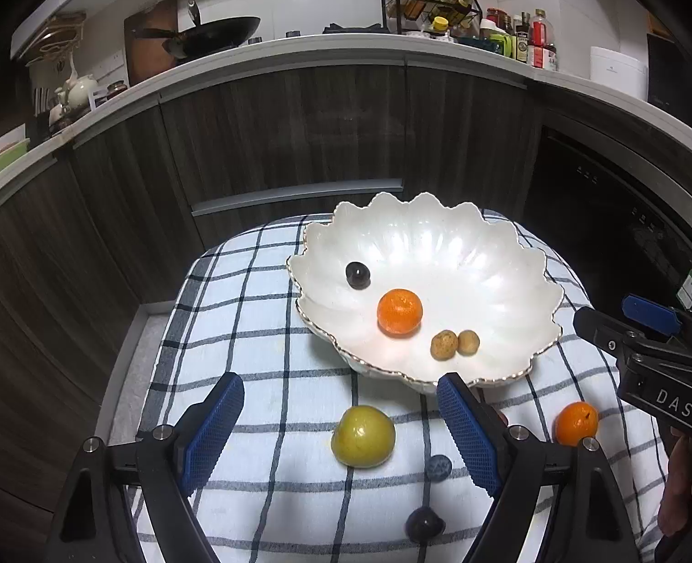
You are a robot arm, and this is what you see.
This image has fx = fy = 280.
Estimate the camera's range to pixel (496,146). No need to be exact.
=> 0.64 metres
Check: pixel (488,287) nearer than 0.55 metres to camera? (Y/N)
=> Y
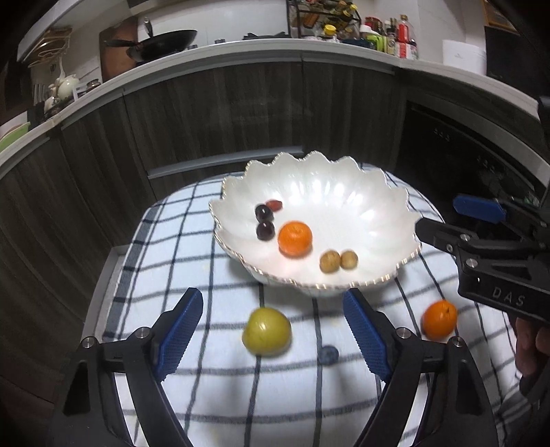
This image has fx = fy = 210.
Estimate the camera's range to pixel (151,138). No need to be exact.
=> 0.58 metres
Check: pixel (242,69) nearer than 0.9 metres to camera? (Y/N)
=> Y
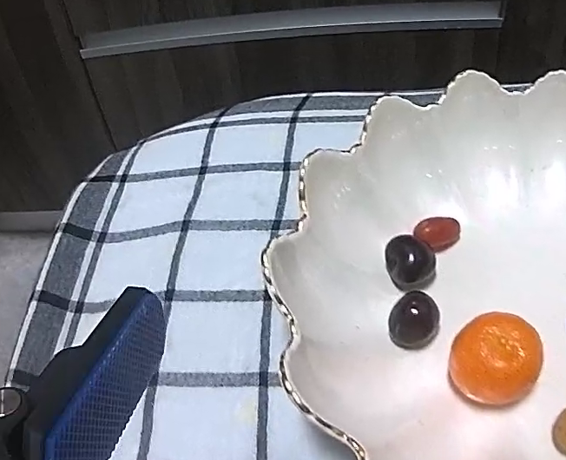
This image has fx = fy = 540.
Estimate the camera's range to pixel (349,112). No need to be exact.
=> 0.41 metres
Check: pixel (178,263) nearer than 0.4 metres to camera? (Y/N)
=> Y
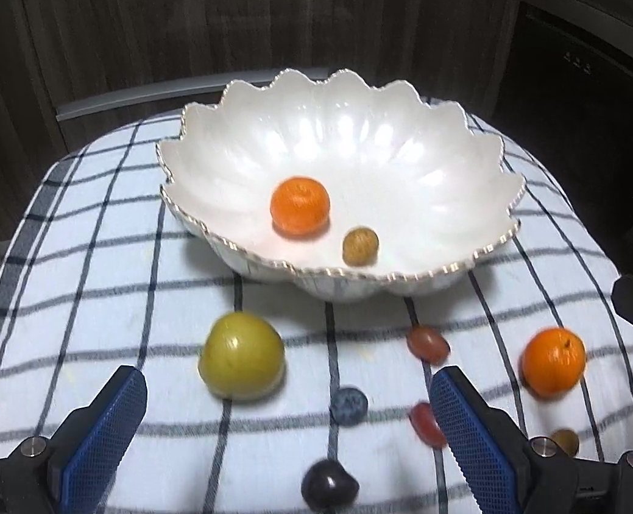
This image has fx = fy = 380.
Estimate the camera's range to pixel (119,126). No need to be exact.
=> 0.68 metres
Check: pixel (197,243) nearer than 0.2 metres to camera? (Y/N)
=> N
